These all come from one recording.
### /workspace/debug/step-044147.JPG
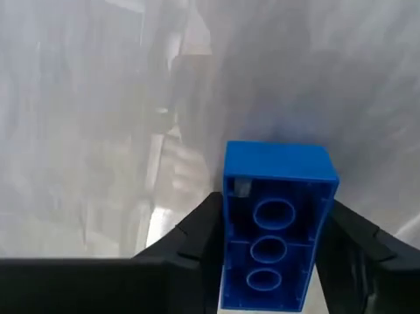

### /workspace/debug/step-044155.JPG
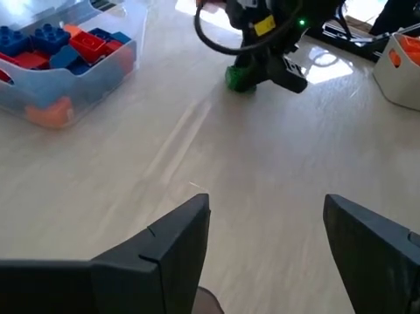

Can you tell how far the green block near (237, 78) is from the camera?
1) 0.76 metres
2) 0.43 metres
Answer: 2
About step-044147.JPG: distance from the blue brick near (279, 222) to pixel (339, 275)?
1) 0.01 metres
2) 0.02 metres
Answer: 2
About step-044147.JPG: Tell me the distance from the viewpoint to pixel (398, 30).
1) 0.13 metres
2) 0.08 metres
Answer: 2
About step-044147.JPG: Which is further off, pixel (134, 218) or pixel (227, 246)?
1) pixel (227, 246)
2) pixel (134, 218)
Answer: 2
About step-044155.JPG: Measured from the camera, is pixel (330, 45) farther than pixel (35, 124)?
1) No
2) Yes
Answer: 2
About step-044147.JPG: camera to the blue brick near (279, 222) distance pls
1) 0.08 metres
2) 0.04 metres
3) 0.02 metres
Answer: 1
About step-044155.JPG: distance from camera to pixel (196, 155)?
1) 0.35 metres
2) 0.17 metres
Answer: 1
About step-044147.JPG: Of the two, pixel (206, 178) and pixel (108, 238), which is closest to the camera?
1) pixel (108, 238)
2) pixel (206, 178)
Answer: 2
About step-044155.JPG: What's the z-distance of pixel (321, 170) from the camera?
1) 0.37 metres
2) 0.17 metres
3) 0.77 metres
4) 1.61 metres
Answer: 1
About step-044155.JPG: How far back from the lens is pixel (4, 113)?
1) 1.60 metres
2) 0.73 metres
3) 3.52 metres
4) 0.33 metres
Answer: 4
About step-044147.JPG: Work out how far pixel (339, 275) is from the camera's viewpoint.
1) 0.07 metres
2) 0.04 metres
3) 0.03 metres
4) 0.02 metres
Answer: 1
